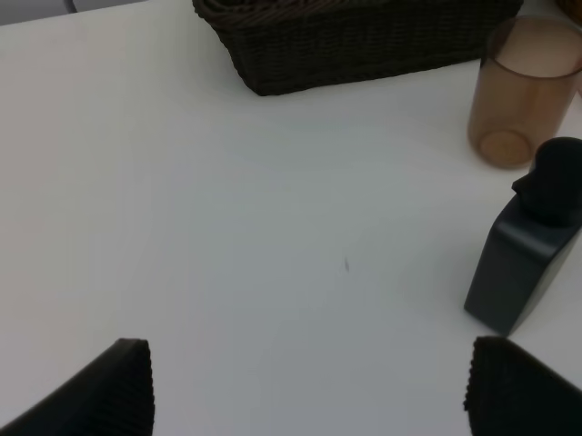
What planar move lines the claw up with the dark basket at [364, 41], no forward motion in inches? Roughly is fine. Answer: right: 2, up: 1
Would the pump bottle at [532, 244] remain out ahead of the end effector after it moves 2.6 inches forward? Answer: Yep.
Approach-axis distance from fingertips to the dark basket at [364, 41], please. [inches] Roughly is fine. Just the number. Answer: 15
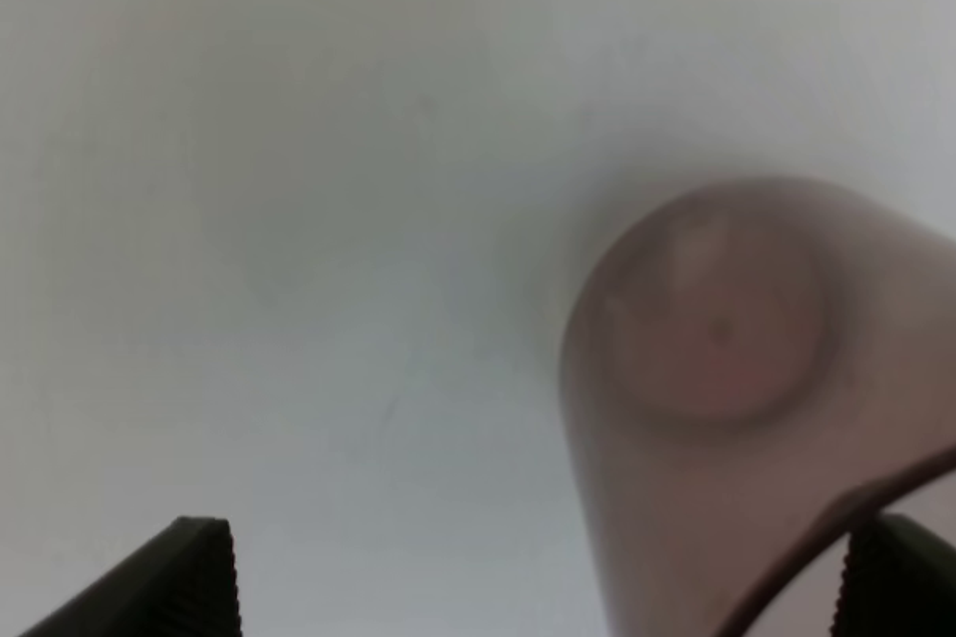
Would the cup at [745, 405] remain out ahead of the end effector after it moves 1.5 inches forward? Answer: Yep.
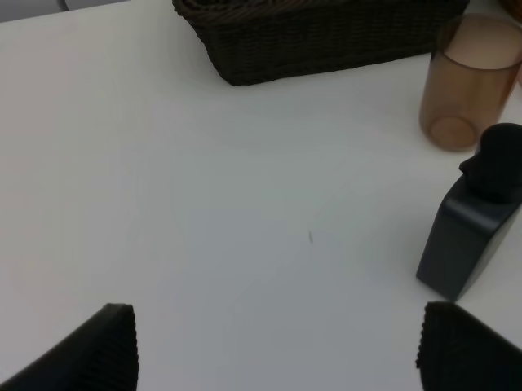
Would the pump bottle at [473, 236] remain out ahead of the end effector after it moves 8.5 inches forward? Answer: Nope.
